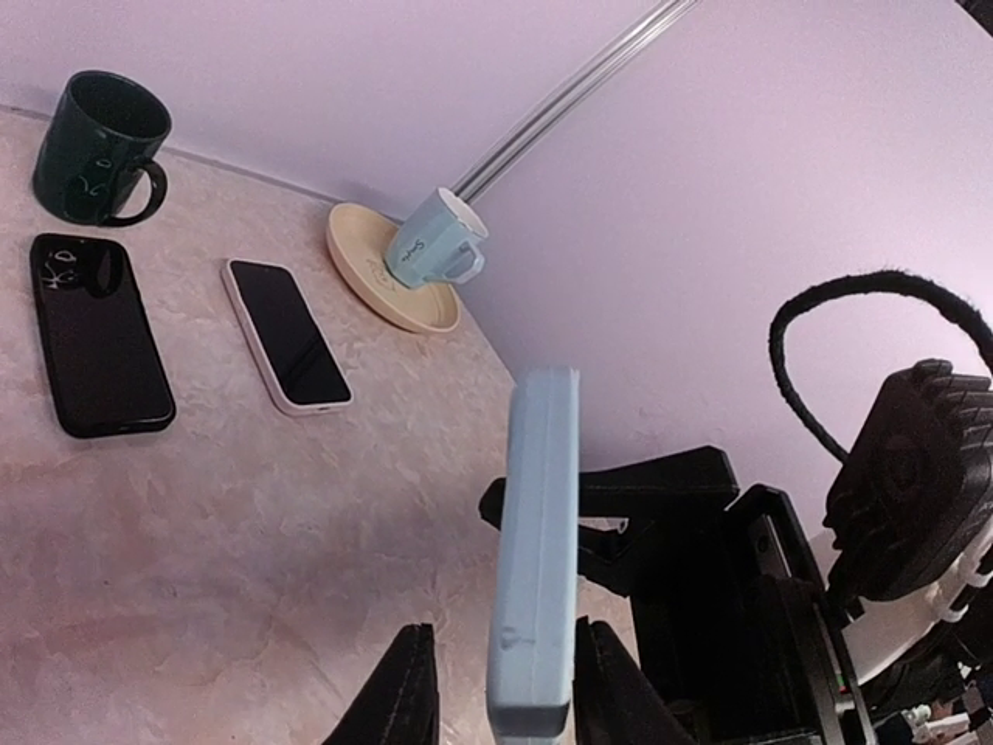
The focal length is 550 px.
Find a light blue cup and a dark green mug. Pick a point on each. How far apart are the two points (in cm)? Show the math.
Light blue cup: at (436, 247), depth ≈ 61.1 cm
Dark green mug: at (87, 124), depth ≈ 25.2 cm
Difference across the image ≈ 18.9 cm
Depth difference = 61.1 − 25.2 = 35.9 cm
Straight-line distance = √(difference across the image² + depth difference²) = √(18.9² + 35.9²) = 40.6 cm
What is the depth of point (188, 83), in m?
0.422
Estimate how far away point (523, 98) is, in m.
0.746
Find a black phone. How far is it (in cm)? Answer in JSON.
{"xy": [109, 381], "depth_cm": 25.7}
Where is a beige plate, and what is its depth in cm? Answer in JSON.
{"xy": [360, 233], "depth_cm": 63.6}
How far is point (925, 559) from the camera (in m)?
0.088
